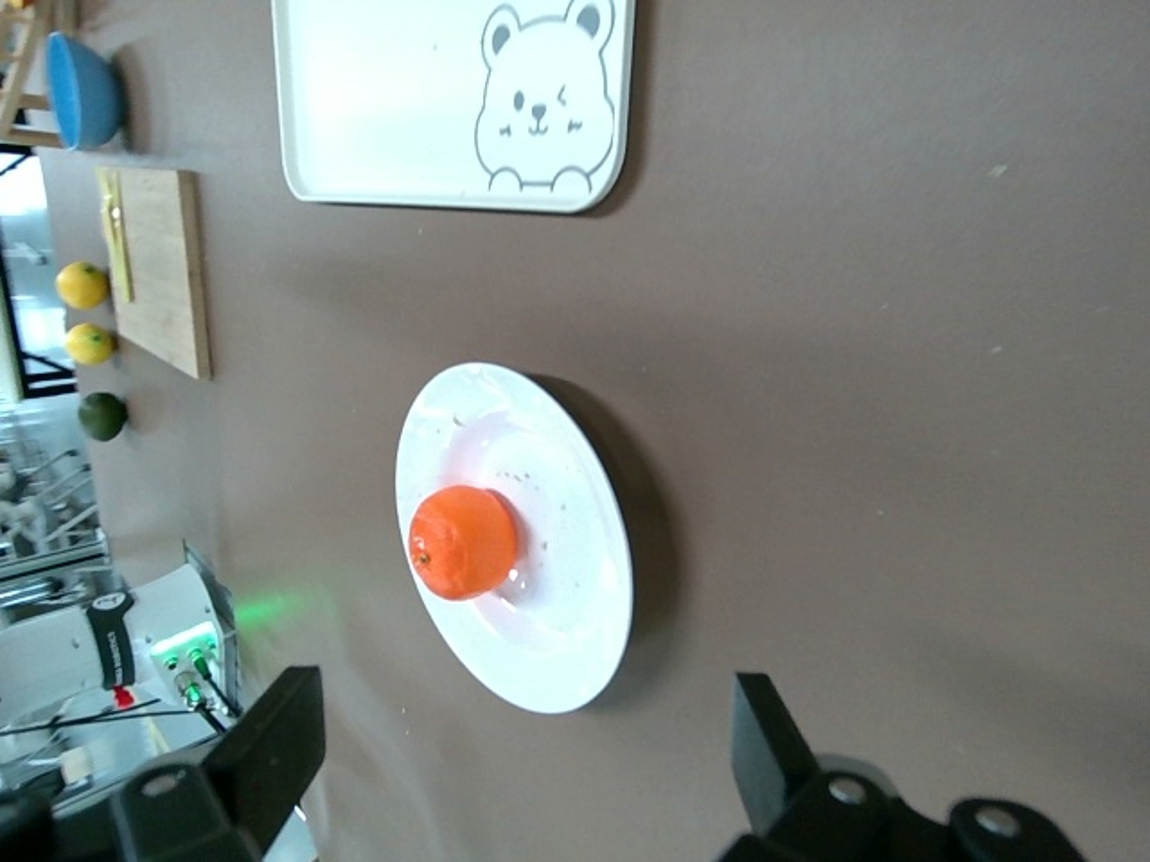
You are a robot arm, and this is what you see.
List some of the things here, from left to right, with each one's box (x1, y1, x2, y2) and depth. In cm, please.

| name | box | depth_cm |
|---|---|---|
| blue bowl | [47, 32, 126, 151] | 84.9 |
| yellow lemon | [56, 262, 110, 309] | 104.0 |
| yellow lemon | [65, 323, 115, 365] | 110.1 |
| wooden cutting board | [97, 167, 210, 379] | 84.6 |
| yellow knife | [97, 167, 135, 303] | 95.1 |
| white bear tray | [273, 0, 634, 212] | 40.8 |
| white plate | [395, 363, 632, 713] | 45.5 |
| orange fruit | [408, 485, 518, 600] | 43.6 |

